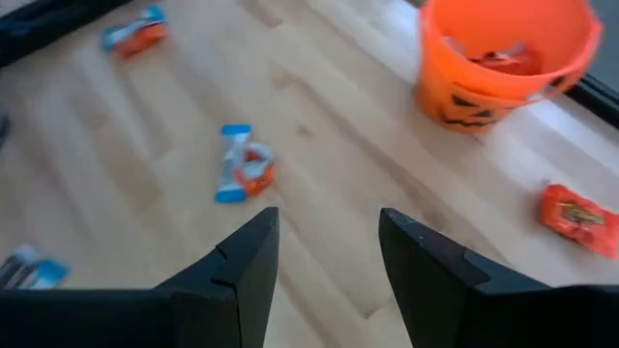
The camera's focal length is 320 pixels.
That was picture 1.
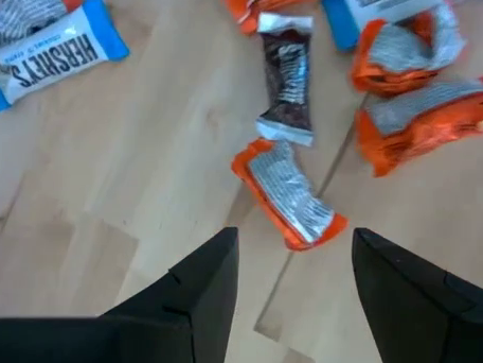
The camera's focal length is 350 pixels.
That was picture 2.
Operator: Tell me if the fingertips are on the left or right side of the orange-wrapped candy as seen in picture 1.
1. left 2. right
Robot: 1
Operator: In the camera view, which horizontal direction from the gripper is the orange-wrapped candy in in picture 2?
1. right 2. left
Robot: 1
